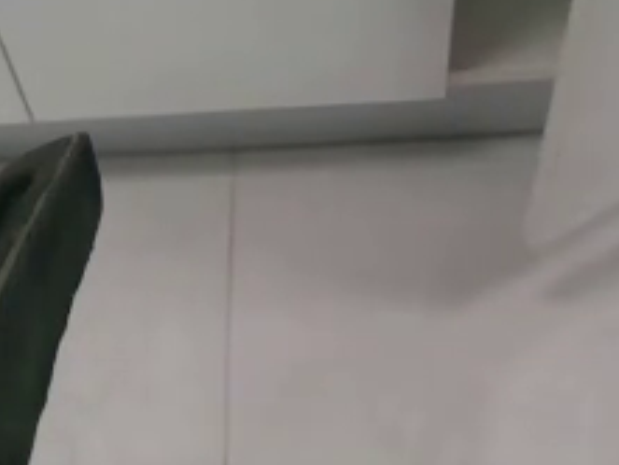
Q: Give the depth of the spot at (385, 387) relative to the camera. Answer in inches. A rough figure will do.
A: I'd estimate 31 in.
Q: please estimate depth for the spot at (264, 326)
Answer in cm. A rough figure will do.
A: Looks like 82 cm.
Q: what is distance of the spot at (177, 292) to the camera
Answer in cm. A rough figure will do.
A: Roughly 84 cm from the viewpoint.
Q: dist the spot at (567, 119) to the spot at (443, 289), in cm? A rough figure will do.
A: Looks like 23 cm.
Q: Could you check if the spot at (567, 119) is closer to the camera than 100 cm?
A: yes
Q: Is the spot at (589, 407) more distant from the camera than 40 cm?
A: yes
